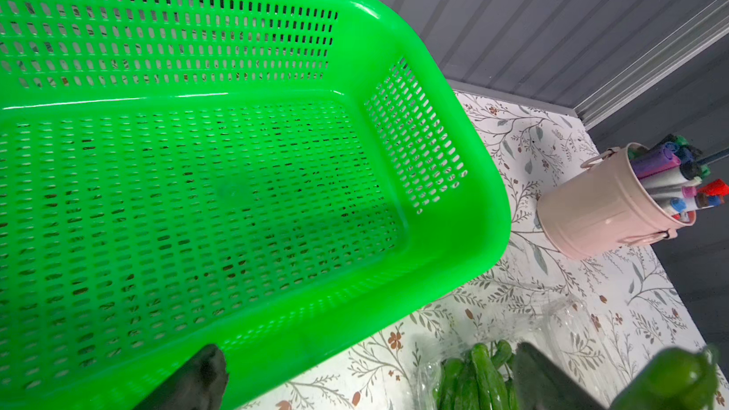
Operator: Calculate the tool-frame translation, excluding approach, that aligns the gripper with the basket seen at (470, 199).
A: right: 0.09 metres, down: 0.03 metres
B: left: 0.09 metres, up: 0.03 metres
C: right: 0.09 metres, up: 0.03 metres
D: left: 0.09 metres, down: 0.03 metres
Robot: A
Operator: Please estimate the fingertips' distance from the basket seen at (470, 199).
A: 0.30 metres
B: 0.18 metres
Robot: B
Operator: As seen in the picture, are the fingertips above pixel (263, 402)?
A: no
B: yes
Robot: B
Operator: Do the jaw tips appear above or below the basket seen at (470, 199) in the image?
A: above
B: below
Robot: B
